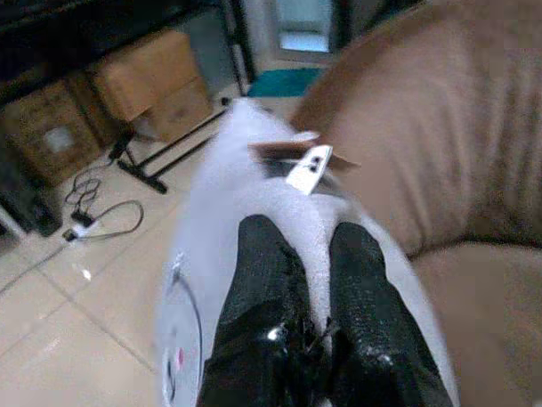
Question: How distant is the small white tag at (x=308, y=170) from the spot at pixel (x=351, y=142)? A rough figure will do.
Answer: 37 cm

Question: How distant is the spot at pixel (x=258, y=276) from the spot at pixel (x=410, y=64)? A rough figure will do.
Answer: 49 cm

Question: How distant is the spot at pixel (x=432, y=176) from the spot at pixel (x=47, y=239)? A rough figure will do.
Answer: 139 cm

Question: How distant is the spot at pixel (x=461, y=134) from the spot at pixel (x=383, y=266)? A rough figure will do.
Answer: 50 cm

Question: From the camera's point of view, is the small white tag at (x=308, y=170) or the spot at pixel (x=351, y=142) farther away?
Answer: The spot at pixel (x=351, y=142)

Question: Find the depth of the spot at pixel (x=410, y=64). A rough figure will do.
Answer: 48 cm

